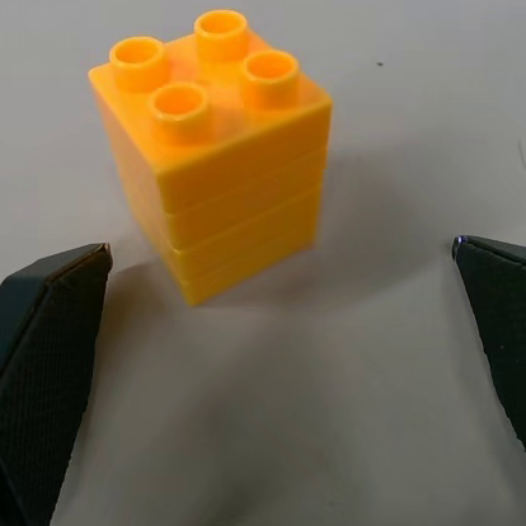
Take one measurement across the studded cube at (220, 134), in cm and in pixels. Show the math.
Real size: about 4.9 cm
Edge pixels: (173, 42), (285, 258)
Apparent size = sqrt((285 - 173)^2 + (258 - 42)^2) = 243 px
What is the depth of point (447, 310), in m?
0.10
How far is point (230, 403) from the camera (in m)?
0.09
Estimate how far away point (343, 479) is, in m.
0.08
